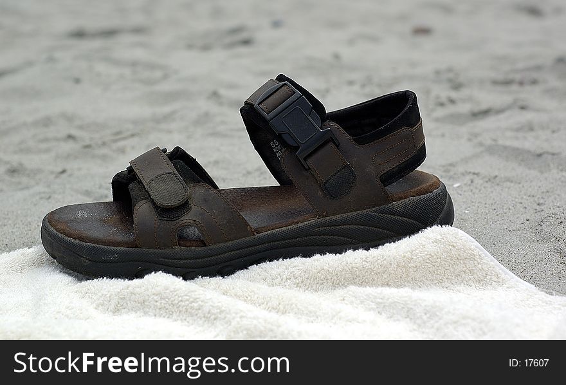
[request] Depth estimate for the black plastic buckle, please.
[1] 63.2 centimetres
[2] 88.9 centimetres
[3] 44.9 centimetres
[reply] [1]
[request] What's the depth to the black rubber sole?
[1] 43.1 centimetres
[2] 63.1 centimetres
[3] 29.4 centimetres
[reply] [2]
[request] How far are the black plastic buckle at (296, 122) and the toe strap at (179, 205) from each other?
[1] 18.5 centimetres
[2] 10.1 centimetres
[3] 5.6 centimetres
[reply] [2]
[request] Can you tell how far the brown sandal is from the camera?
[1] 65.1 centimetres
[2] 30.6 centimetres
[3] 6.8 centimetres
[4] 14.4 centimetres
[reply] [1]
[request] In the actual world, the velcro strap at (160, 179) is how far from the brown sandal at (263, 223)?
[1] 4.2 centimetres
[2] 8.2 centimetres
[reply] [2]
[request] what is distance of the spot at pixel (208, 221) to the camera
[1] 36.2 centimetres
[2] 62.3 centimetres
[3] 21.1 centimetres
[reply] [2]
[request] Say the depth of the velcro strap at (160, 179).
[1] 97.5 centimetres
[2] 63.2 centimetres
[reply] [2]
